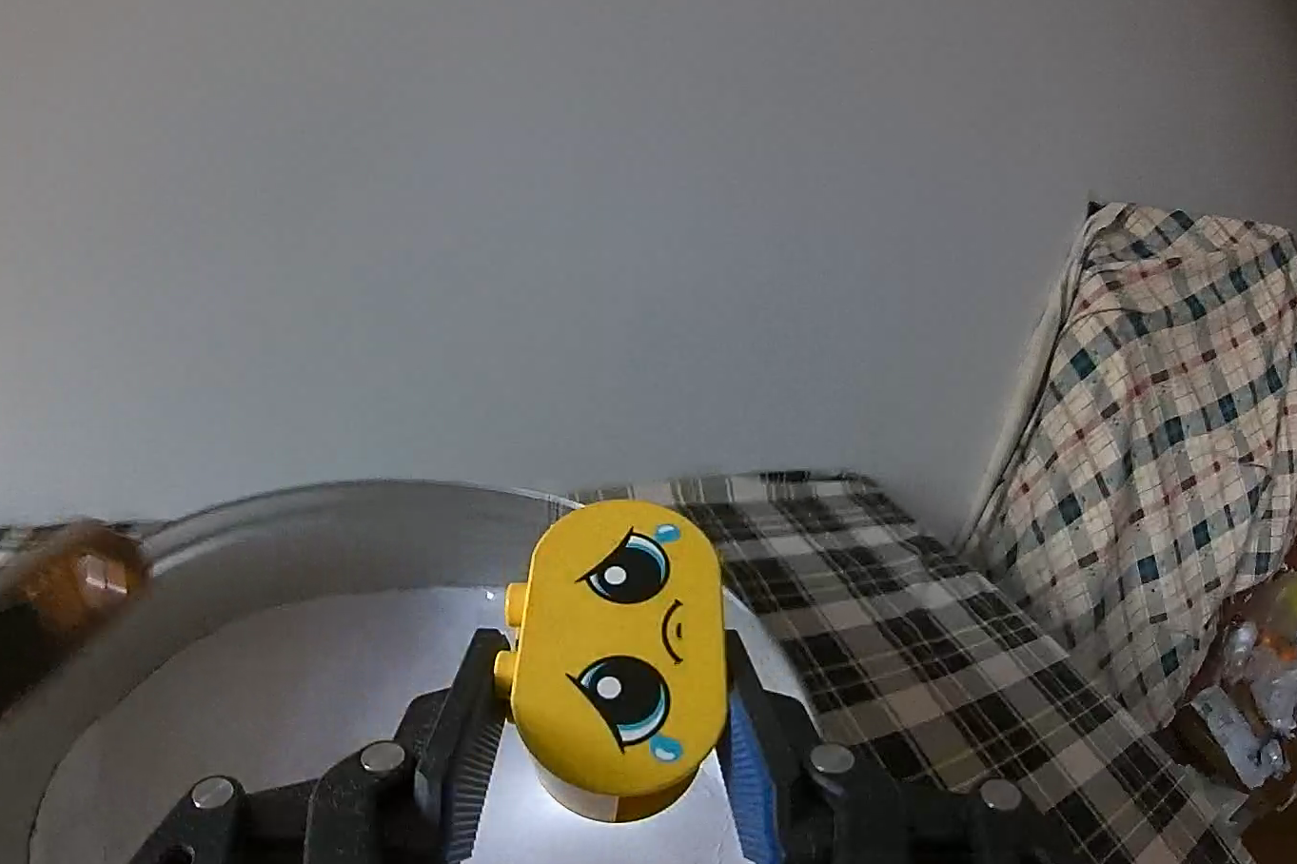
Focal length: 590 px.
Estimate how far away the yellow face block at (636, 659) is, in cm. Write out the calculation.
Physical span ≈ 4.1 cm
Edges: (497, 666), (724, 655)
Span in pixels = √((724 − 497)² + (666 − 655)²) = 227 px
Distance = focal length × physical span / span in pixels = 590 × 4.1 / 227 = 10.7 cm
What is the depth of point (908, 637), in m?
0.269
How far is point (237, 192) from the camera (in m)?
0.252
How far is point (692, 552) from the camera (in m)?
0.116
